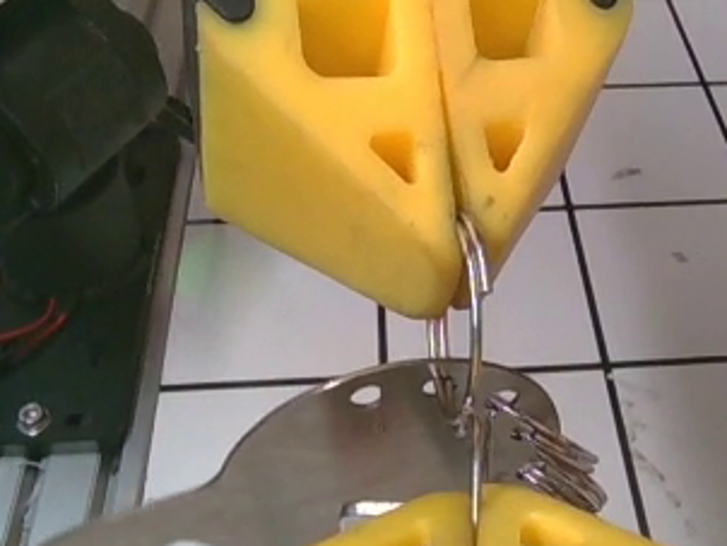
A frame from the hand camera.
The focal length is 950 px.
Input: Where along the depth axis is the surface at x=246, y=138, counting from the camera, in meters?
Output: 0.11
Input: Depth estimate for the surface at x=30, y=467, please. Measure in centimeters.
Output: 41
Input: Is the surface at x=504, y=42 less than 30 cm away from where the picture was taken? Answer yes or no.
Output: yes
